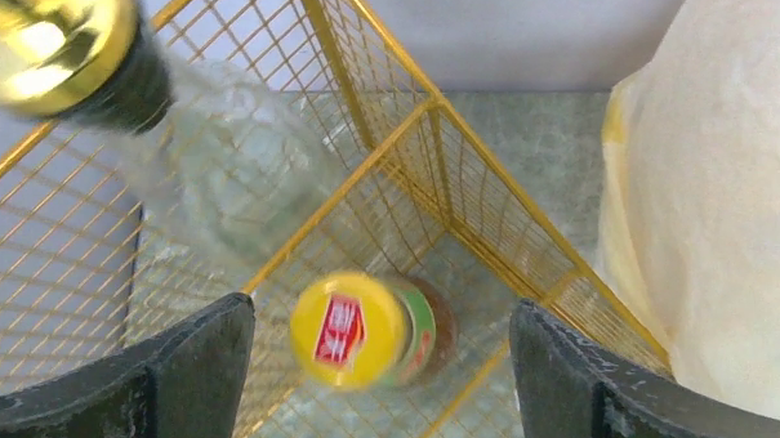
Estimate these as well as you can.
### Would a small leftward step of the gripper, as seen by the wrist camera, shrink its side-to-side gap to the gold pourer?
yes

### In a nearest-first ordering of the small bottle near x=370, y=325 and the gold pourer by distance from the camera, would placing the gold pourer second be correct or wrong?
wrong

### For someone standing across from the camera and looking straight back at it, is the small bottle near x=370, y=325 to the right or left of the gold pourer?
left

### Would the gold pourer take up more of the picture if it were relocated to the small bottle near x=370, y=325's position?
no

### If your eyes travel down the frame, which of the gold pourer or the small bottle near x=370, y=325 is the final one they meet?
the small bottle

